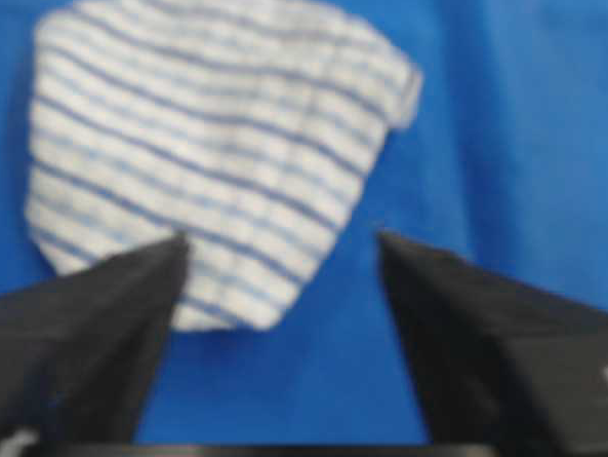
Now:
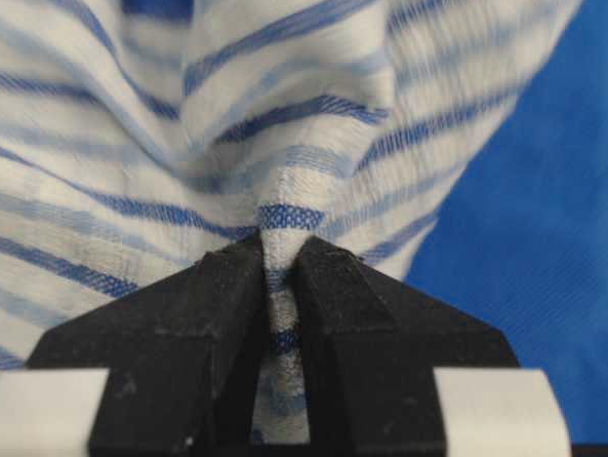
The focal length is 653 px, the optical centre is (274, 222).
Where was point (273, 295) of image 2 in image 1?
moved
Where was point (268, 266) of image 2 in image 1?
moved
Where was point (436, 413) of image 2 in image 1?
on the gripper
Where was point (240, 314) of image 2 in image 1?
on the gripper
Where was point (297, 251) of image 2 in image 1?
moved
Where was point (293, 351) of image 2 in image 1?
moved
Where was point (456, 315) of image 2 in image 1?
on the gripper
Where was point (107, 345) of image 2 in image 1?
on the gripper
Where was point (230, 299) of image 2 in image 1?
on the gripper
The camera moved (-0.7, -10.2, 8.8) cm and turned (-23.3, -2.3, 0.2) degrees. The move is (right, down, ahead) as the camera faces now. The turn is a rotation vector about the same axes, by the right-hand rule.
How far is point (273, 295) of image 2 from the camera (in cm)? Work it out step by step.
In image 1: it moved, so can't triangulate
Estimated depth: about 13.3 cm
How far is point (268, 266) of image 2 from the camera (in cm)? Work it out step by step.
In image 1: it moved, so can't triangulate
Estimated depth: about 13.7 cm
